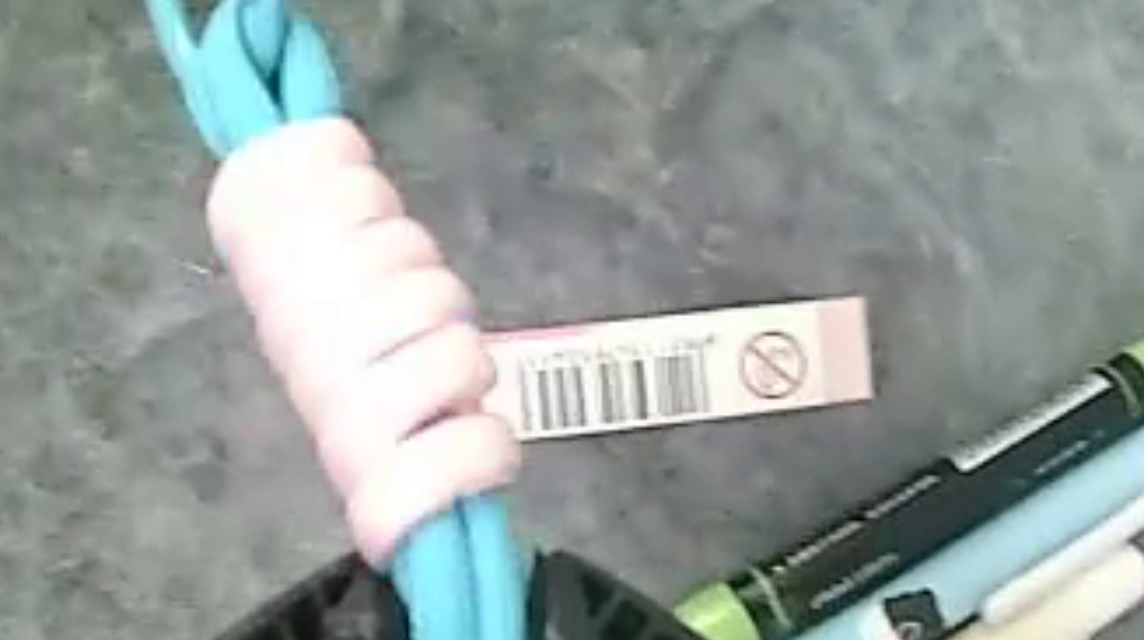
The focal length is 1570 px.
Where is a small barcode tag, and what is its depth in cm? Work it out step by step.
Pixel: (669, 372)
Edge pixels: (676, 315), (687, 419)
Span in pixels = √((687 - 676)² + (419 - 315)²) = 105 px
True span ≈ 1.6 cm
Depth = focal length × true span / span in pixels = 1570 × 1.6 / 105 = 23.9 cm
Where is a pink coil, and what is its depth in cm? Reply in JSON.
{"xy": [358, 340], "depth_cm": 12.5}
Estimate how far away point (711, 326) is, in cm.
23.6
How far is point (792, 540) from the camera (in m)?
0.247
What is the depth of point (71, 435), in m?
0.233
